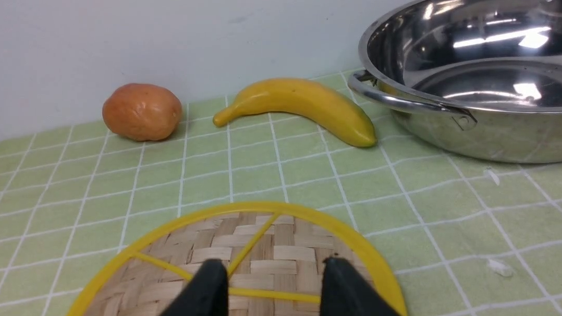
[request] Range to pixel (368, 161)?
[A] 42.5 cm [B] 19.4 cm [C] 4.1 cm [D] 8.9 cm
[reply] [A]
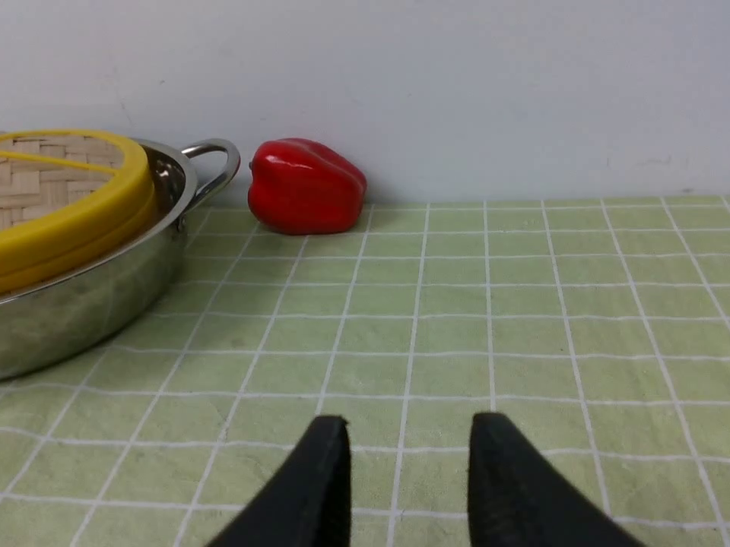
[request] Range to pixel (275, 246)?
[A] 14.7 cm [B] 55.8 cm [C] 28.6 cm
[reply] [B]
